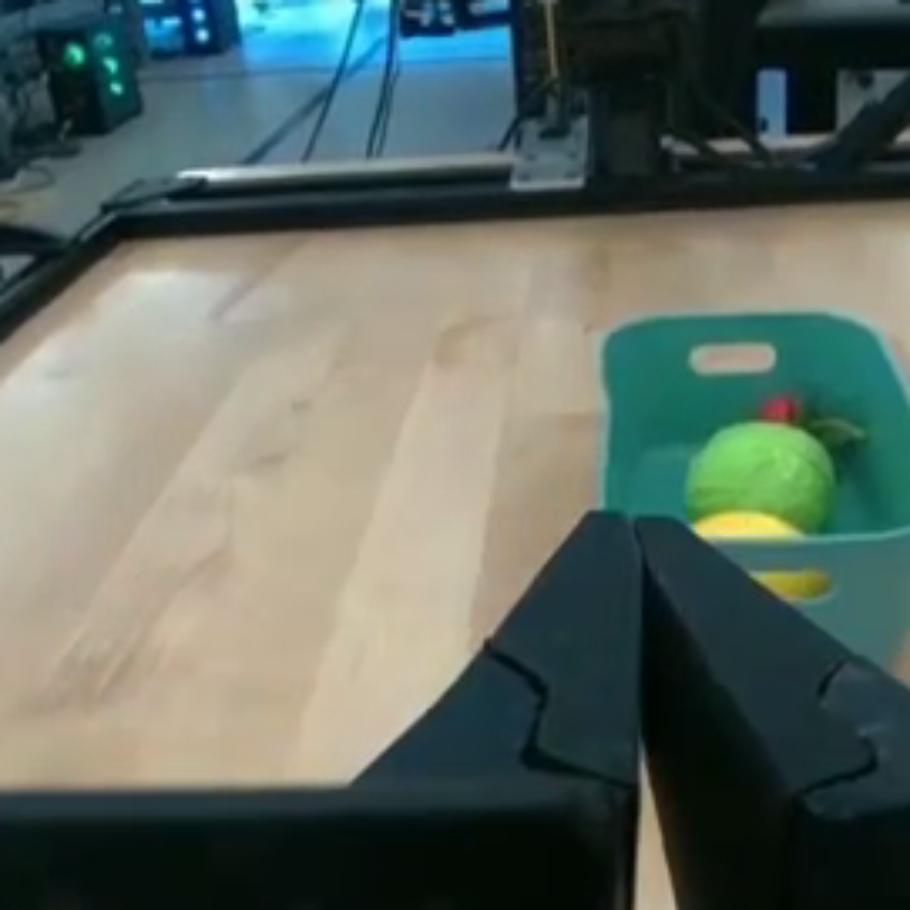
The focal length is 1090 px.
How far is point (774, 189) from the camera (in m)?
0.74
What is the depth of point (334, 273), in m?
0.68
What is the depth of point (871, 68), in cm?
105.5
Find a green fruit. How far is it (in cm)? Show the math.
Pixel: (760, 468)
Opposite edges: (694, 466), (834, 482)
Span in the image = √((834 − 694)² + (482 − 466)²) = 141 px
Physical span ≈ 4.8 cm
Distance from the camera = focal length × physical span / span in the image = 1090 × 4.8 / 141 = 37.1 cm
